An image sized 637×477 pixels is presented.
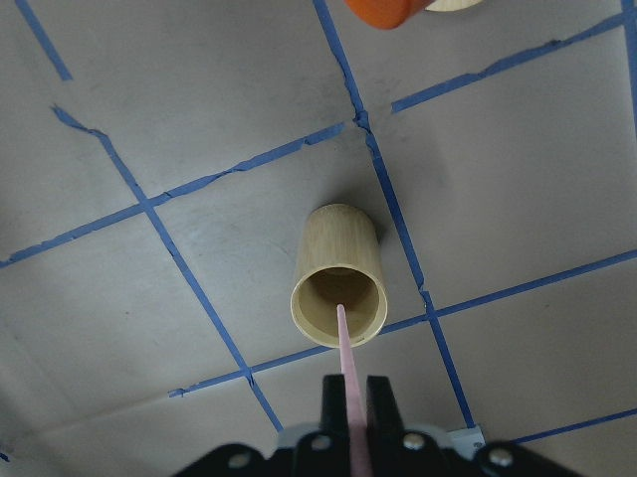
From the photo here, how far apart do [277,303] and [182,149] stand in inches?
7.83

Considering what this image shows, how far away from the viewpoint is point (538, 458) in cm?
10.5

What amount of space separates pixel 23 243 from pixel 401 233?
1.350 ft

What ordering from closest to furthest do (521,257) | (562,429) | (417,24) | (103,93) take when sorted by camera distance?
(417,24)
(103,93)
(521,257)
(562,429)

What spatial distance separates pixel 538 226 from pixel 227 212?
0.32 meters

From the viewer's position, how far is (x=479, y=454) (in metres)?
0.11

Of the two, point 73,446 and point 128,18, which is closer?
point 128,18

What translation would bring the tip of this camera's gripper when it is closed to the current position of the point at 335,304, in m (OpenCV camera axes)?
(0.000, 0.006, 0.280)

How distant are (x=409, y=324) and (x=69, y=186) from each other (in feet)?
1.30

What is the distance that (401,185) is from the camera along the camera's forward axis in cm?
46.1

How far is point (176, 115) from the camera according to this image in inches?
17.16

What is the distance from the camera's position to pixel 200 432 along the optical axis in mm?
624

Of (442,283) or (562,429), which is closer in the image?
(442,283)

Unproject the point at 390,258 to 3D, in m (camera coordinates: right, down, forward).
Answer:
(0.072, 0.025, 0.498)

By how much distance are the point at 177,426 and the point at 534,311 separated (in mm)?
480

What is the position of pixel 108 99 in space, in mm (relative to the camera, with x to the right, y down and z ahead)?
(-202, -128, 431)

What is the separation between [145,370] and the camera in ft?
1.89

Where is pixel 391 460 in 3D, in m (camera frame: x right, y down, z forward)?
(0.016, 0.053, 0.107)

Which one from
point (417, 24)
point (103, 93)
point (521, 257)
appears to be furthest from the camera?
point (521, 257)

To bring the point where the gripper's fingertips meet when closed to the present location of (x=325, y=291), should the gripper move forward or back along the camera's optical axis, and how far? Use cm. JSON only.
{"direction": "forward", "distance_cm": 29.3}

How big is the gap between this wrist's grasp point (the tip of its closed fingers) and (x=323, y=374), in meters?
0.43

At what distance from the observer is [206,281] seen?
51.7 cm

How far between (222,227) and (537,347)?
15.47 inches

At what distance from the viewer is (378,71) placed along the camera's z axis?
414 mm

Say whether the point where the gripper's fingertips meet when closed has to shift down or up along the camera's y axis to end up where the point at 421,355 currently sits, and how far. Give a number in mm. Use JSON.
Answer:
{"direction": "down", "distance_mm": 85}

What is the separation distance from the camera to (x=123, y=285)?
522mm

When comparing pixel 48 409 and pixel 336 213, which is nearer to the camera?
pixel 336 213
